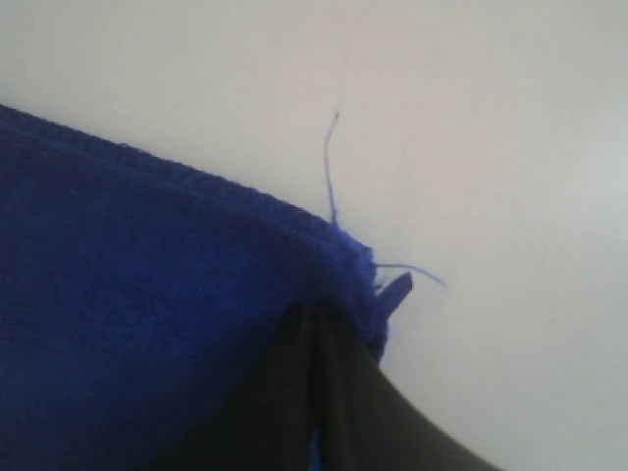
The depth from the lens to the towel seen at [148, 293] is 12 cm.
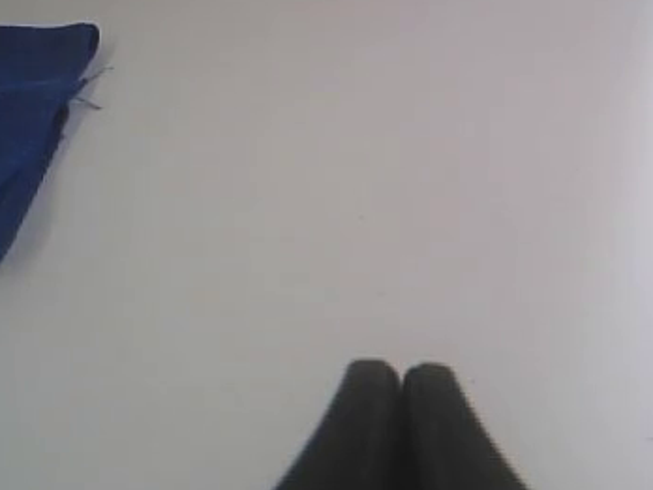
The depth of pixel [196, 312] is 36 cm.
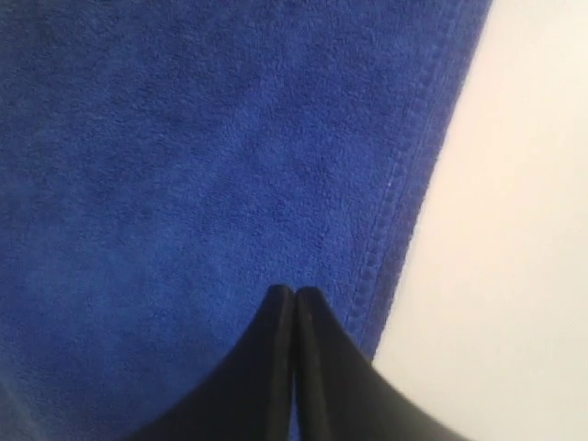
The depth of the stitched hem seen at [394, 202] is 16 cm.
